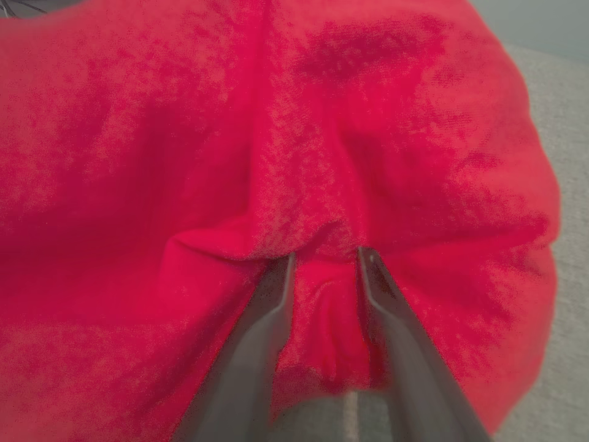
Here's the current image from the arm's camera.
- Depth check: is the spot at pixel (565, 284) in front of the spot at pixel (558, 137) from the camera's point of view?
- yes
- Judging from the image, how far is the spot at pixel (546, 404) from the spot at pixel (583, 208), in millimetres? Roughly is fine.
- 97mm
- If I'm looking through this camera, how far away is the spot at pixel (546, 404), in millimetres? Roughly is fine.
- 89mm
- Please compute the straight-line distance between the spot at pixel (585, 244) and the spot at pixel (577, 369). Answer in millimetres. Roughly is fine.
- 57mm
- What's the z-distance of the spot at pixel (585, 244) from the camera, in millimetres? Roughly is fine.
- 118mm
